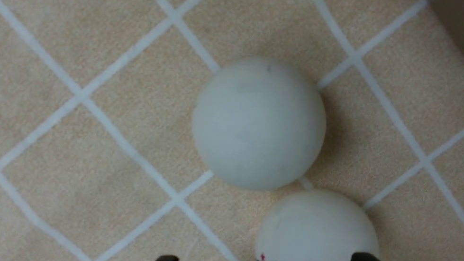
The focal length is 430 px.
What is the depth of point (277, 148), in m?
0.117
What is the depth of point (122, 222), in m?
0.153
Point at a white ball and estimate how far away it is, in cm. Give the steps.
Position in the image: (259, 119)
Edges: (238, 186), (280, 61)
Apparent size = √((280 - 238)² + (186 - 61)²) = 132 px
Real size ≈ 3.7 cm
Depth = focal length · real size / apparent size = 430 · 3.7 / 132 = 12.1 cm
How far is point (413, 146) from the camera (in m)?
0.157
